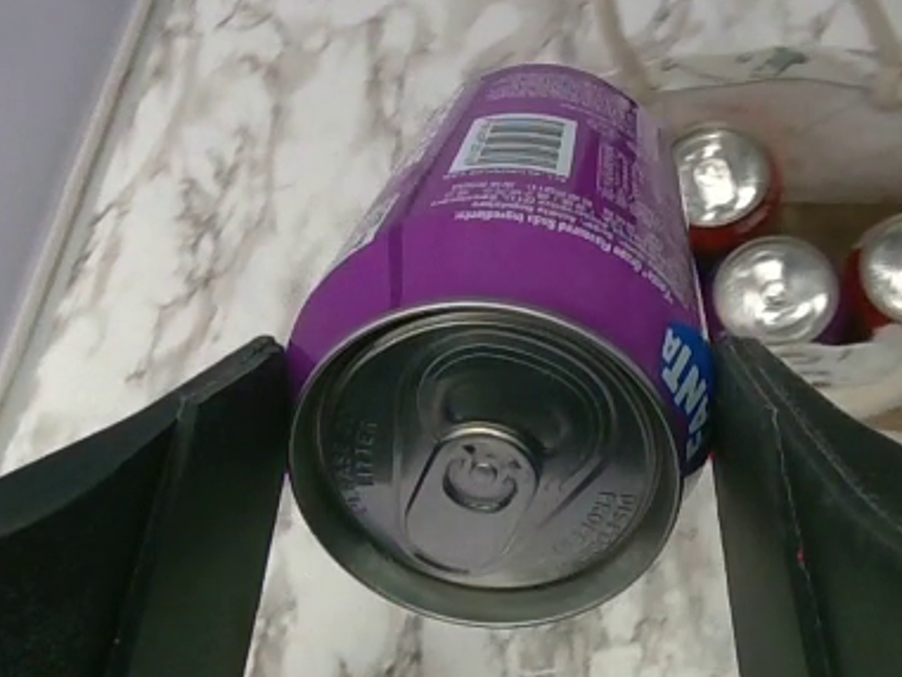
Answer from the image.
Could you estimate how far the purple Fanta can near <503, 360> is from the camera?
4.8 inches.
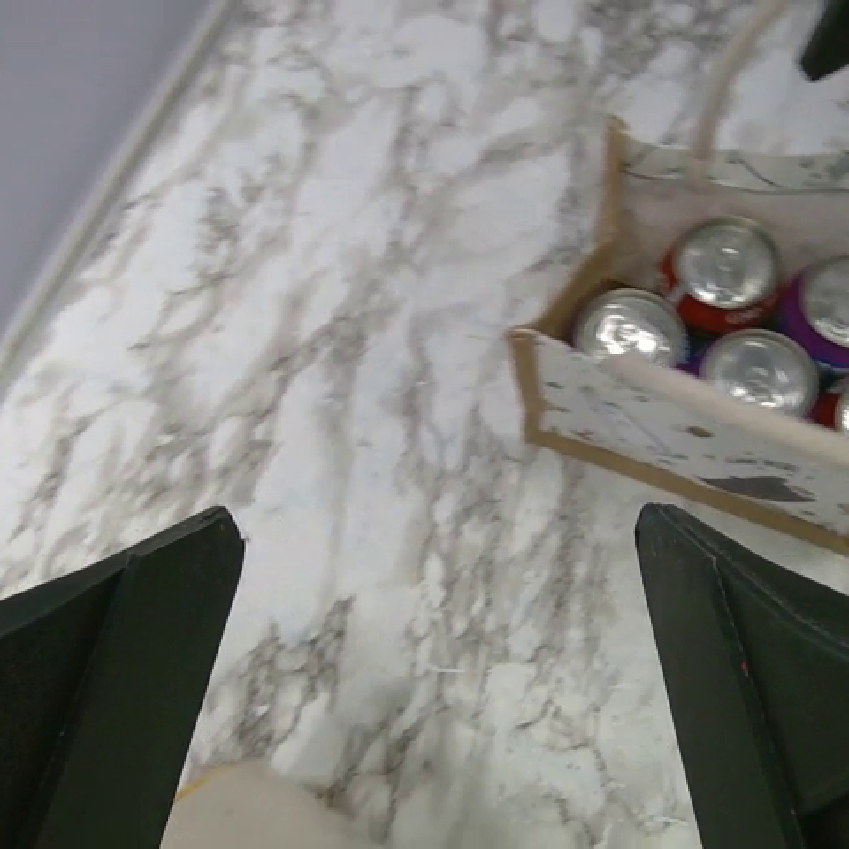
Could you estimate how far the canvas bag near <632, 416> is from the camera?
13.9 inches.
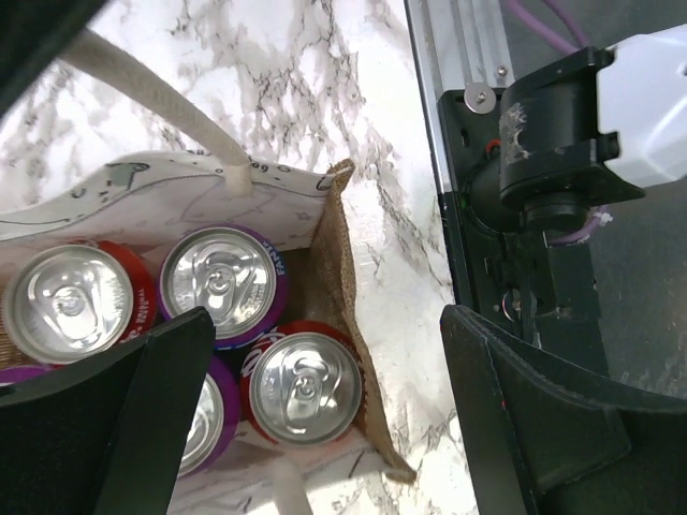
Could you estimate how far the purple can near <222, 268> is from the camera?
8.1 inches.
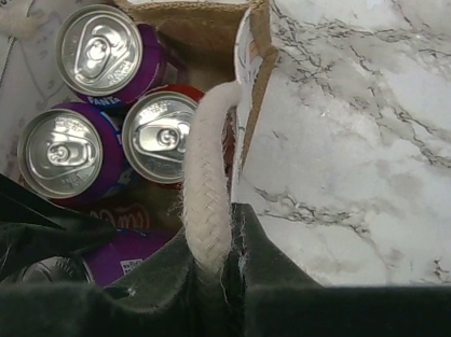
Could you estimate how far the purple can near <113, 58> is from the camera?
9.8 inches.
